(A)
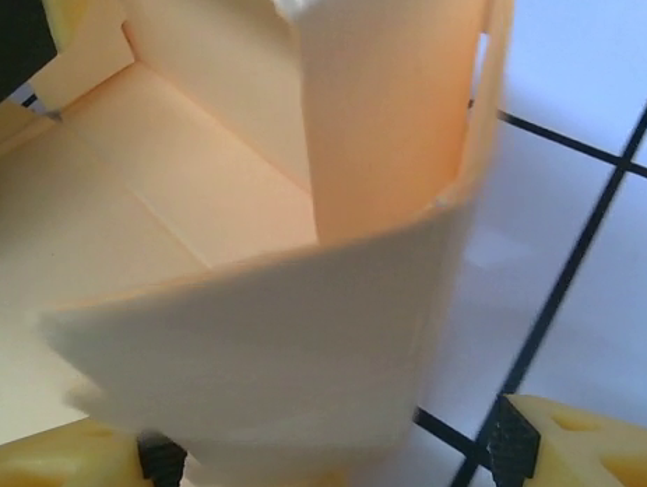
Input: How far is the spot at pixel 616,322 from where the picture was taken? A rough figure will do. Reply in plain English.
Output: I'd say 145 mm.
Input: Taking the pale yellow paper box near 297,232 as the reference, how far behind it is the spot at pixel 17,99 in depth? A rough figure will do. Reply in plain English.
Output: The spot at pixel 17,99 sits 25 mm further back.
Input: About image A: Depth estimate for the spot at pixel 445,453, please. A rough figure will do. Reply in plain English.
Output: That's 133 mm.
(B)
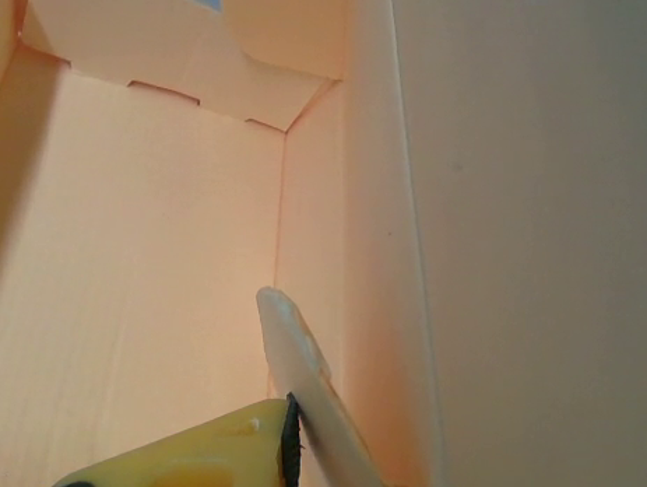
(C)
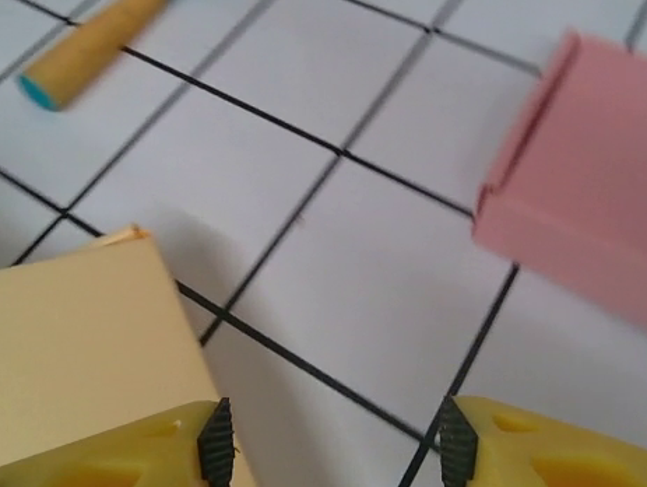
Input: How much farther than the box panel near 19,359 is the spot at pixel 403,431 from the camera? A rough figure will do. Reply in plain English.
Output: Depth difference is 36 mm.
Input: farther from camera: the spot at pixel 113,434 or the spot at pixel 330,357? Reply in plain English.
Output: That's the spot at pixel 330,357.
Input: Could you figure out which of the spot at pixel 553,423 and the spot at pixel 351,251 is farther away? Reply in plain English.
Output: The spot at pixel 351,251 is deeper.
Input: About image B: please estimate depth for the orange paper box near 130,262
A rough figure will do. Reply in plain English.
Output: Somewhere near 173 mm.
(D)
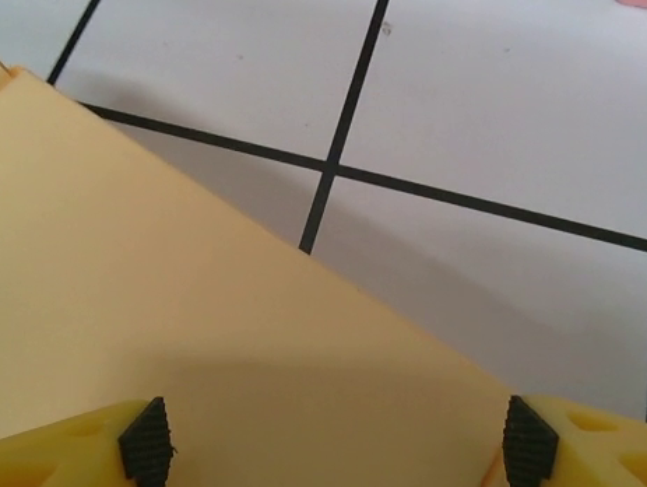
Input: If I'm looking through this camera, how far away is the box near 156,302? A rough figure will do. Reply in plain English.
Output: The depth is 117 mm.
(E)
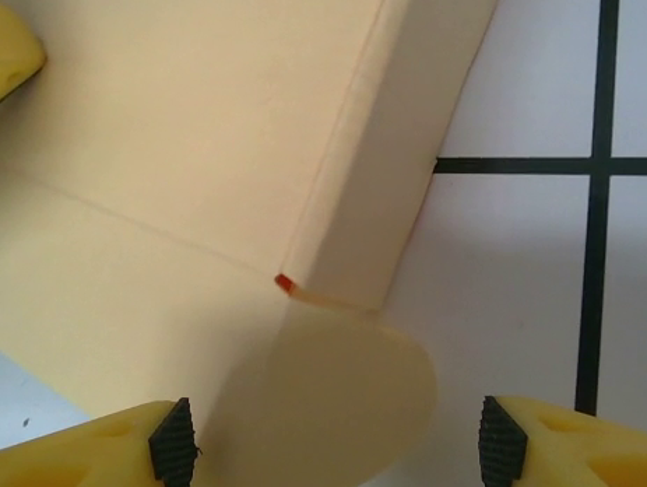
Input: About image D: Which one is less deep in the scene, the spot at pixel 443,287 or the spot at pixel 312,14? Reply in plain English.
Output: The spot at pixel 443,287, I think.
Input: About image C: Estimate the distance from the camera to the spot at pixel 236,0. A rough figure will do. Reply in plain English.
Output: 334 mm.
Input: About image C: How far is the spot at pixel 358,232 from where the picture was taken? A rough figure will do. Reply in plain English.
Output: The camera is 258 mm from the spot at pixel 358,232.
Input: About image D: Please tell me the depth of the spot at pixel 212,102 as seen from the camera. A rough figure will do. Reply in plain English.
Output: The depth is 178 mm.
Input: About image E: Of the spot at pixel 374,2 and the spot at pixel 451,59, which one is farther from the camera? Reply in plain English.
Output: It would be the spot at pixel 451,59.
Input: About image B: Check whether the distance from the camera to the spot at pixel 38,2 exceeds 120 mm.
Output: Yep
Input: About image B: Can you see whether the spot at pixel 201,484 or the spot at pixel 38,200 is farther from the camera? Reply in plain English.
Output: It's the spot at pixel 38,200.
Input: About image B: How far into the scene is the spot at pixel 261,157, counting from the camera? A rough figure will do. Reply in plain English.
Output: Close to 212 mm.
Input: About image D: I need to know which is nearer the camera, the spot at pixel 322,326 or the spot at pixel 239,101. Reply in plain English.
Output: The closer one is the spot at pixel 322,326.
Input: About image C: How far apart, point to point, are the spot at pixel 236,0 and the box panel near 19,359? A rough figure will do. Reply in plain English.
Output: About 246 mm.
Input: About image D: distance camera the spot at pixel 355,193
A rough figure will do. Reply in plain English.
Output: Looks like 166 mm.
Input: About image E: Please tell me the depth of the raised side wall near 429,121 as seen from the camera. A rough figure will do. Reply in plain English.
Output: Looks like 121 mm.
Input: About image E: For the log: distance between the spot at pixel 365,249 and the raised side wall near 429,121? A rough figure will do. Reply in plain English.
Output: Approximately 33 mm.
